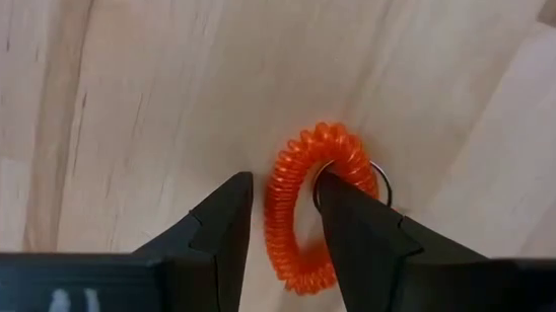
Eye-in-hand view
**Question:** teleop check: sideways distance from claw to the coil at (279, 200)? Answer in centimetres.
**Answer:** 0.4 left

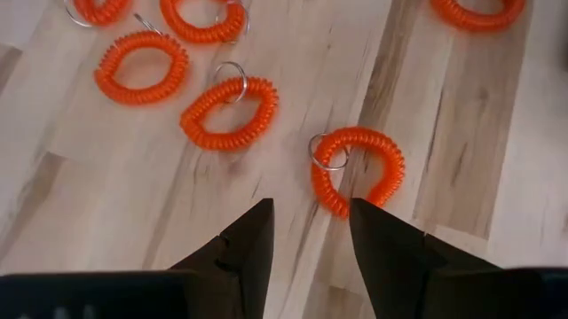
**Question:** teleop check: sideways distance from claw to the orange-red coil at (357, 168)? Answer in centimetres.
**Answer:** 3.0 right

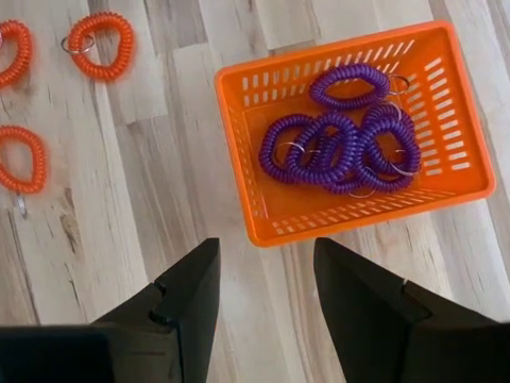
**Question:** teleop check: sideways distance from claw to the orange basket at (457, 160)? Answer in centimetres.
**Answer:** 13.4 right

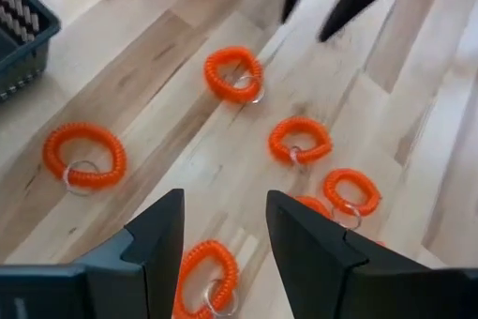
**Question:** teleop check: sideways distance from claw to the orange-red keychain at (206, 274)? Answer in centimetres.
**Answer:** 0.8 left

